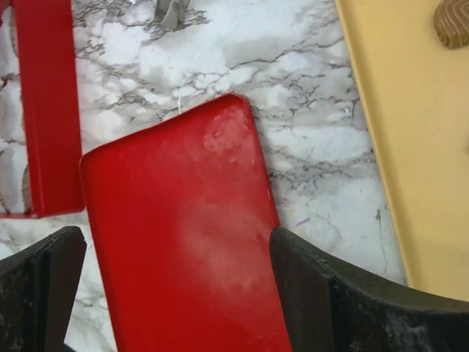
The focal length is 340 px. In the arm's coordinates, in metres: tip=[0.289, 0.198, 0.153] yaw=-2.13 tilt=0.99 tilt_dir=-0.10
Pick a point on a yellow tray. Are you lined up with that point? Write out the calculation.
Yellow tray: at (438, 92)
Going straight down, the gripper lands at: (278, 210)
Gap right in the image ≈ 0.098 m
Gap up in the image ≈ 0.075 m
Image right, in the arm's axes = (cos(yaw), sin(yaw)) = (cos(-2.13), sin(-2.13)) = (-0.531, -0.848)
Image up, in the arm's axes = (-sin(yaw), cos(yaw)) = (0.848, -0.531)
Move = gap right · image right + gap up · image up = 0.098 · (-0.531, -0.848) + 0.075 · (0.848, -0.531) = (0.012, -0.123) m
New position = tip + move = (0.289, 0.198) + (0.012, -0.123) = (0.301, 0.075) m
Distance to move = √(0.012² + (-0.123)²) = 0.124 m
Lined up (within 0.02 m)? 0.124 ≥ 0.02, so no
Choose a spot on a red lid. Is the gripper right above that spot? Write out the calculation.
Red lid: at (179, 199)
Going straight down, the gripper lands at: (278, 210)
Gap right in the image ≈ -0.092 m
Gap up in the image ≈ 0.005 m
Image right, in the arm's axes = (cos(yaw), sin(yaw)) = (cos(-2.13), sin(-2.13)) = (-0.531, -0.848)
Image up, in the arm's axes = (-sin(yaw), cos(yaw)) = (0.848, -0.531)
Move = gap right · image right + gap up · image up = -0.092 · (-0.531, -0.848) + 0.005 · (0.848, -0.531) = (0.053, 0.075) m
New position = tip + move = (0.289, 0.198) + (0.053, 0.075) = (0.342, 0.273) m
Distance to move = √(0.053² + 0.075²) = 0.092 m
Lined up (within 0.02 m)? 0.092 ≥ 0.02, so no
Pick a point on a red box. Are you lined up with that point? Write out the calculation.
Red box: at (45, 37)
Going straight down, the gripper lands at: (278, 210)
Gap right in the image ≈ -0.225 m
Gap up in the image ≈ 0.169 m
Image right, in the arm's axes = (cos(yaw), sin(yaw)) = (cos(-2.13), sin(-2.13)) = (-0.531, -0.848)
Image up, in the arm's axes = (-sin(yaw), cos(yaw)) = (0.848, -0.531)
Move = gap right · image right + gap up · image up = -0.225 · (-0.531, -0.848) + 0.169 · (0.848, -0.531) = (0.263, 0.101) m
New position = tip + move = (0.289, 0.198) + (0.263, 0.101) = (0.552, 0.299) m
Distance to move = √(0.263² + 0.101²) = 0.282 m
Lined up (within 0.02 m)? 0.282 ≥ 0.02, so no
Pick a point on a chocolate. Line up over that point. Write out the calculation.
Chocolate: at (466, 19)
Going straight down, the gripper lands at: (278, 210)
Gap right in the image ≈ 0.109 m
Gap up in the image ≈ 0.108 m
Image right, in the arm's axes = (cos(yaw), sin(yaw)) = (cos(-2.13), sin(-2.13)) = (-0.531, -0.848)
Image up, in the arm's axes = (-sin(yaw), cos(yaw)) = (0.848, -0.531)
Move = gap right · image right + gap up · image up = 0.109 · (-0.531, -0.848) + 0.108 · (0.848, -0.531) = (0.034, -0.150) m
New position = tip + move = (0.289, 0.198) + (0.034, -0.150) = (0.323, 0.048) m
Distance to move = √(0.034² + (-0.150)²) = 0.154 m
Lined up already (within 0.02 m)? 0.154 ≥ 0.02, so no
